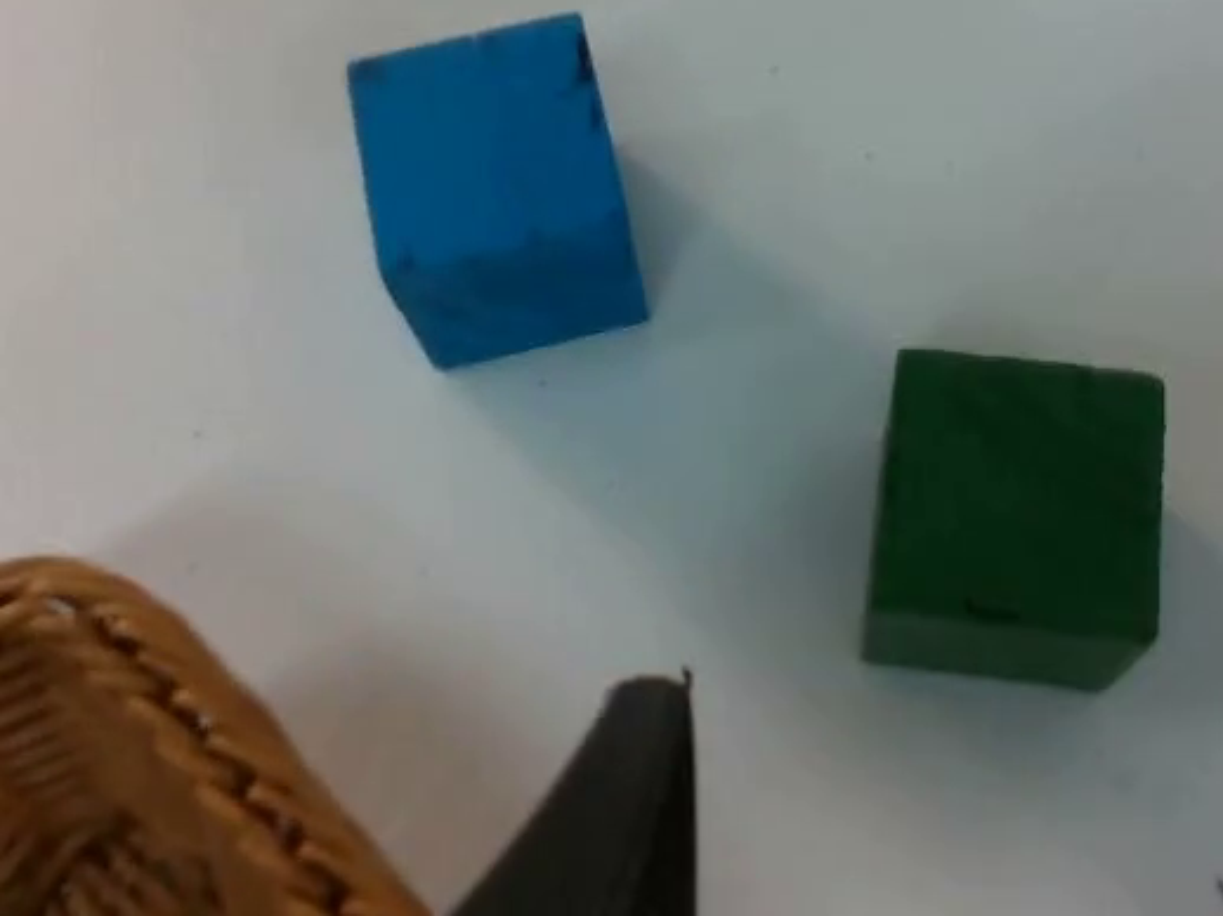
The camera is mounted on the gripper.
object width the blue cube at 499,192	4.7 centimeters
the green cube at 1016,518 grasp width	4.8 centimeters
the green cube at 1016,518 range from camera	24.5 centimeters
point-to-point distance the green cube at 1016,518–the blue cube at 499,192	11.3 centimeters
